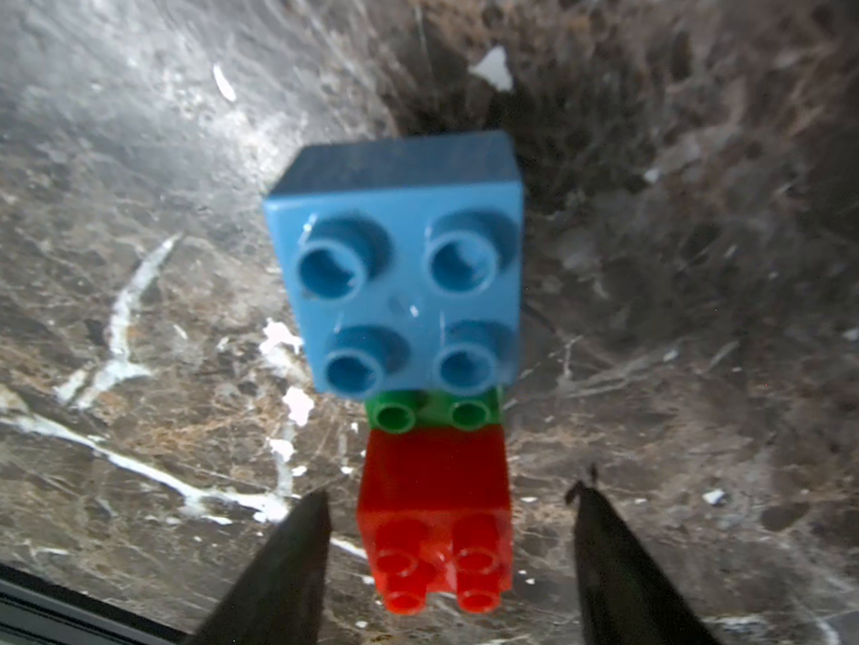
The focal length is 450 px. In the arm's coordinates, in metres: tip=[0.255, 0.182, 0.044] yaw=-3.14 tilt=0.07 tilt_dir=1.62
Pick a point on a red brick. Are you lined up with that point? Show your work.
Red brick: at (433, 505)
Spot straight below the gripper: (446, 514)
Gap right in the image ≈ -0.003 m
Gap up in the image ≈ 0.008 m
Image right, in the arm's axes = (cos(yaw), sin(yaw)) = (cos(-3.14), sin(-3.14)) = (-1.000, -0.002)
Image up, in the arm's axes = (-sin(yaw), cos(yaw)) = (0.002, -1.000)
Move = gap right × image right + gap up × image up = -0.003 × (-1.000, -0.002) + 0.008 × (0.002, -1.000) = (0.003, -0.008) m
New position = tip + move = (0.255, 0.182) + (0.003, -0.008) = (0.258, 0.174) m
Length of the move = √(0.003² + (-0.008)²) = 0.009 m
Lined up (within 0.02 m)? 0.009 < 0.02, so yes
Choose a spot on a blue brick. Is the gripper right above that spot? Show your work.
Blue brick: at (398, 263)
Spot straight below the gripper: (446, 514)
Gap right in the image ≈ -0.007 m
Gap up in the image ≈ 0.062 m
Image right, in the arm's axes = (cos(yaw), sin(yaw)) = (cos(-3.14), sin(-3.14)) = (-1.000, -0.002)
Image up, in the arm's axes = (-sin(yaw), cos(yaw)) = (0.002, -1.000)
Move = gap right × image right + gap up × image up = -0.007 × (-1.000, -0.002) + 0.062 × (0.002, -1.000) = (0.007, -0.062) m
New position = tip + move = (0.255, 0.182) + (0.007, -0.062) = (0.262, 0.120) m
Length of the move = √(0.007² + (-0.062)²) = 0.062 m
Lined up (within 0.02 m)? 0.062 ≥ 0.02, so no
